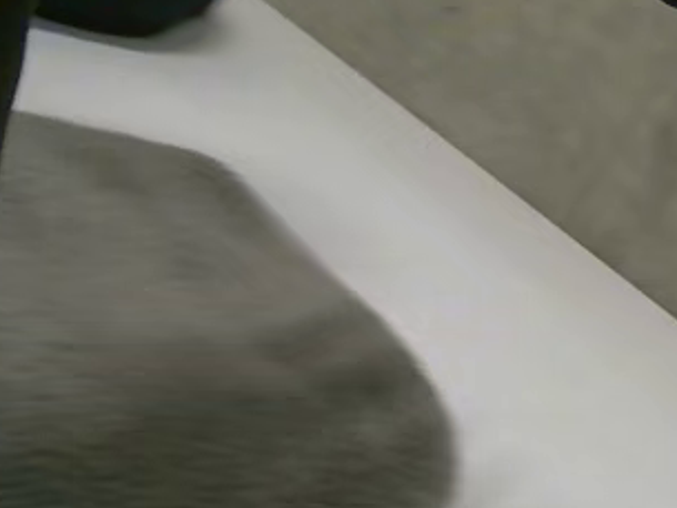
In this image, the depth of the surface at (651, 98) is roughly 26.8 inches.
The surface at (620, 174) sits 27.5 inches from the camera.
Relative to the camera, the surface at (496, 276) sits at a depth of 21.2 inches.
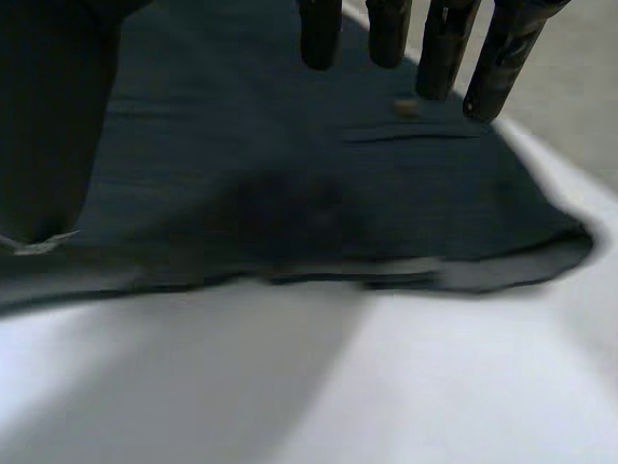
In this image, the depth of the surface at (383, 405) is roughly 8.1 inches.
The surface at (435, 348) sits 9.7 inches from the camera.
Relative to the camera, the surface at (462, 336) sits at a depth of 10.4 inches.
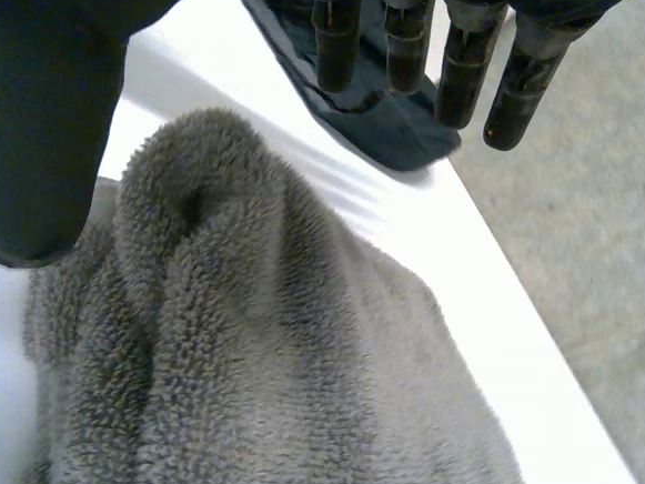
In this image, the depth of the surface at (420, 219) is roughly 19.6 inches.
The surface at (602, 433) sits 21.8 inches from the camera.
Relative to the camera, the surface at (381, 183) sits at a depth of 18.6 inches.
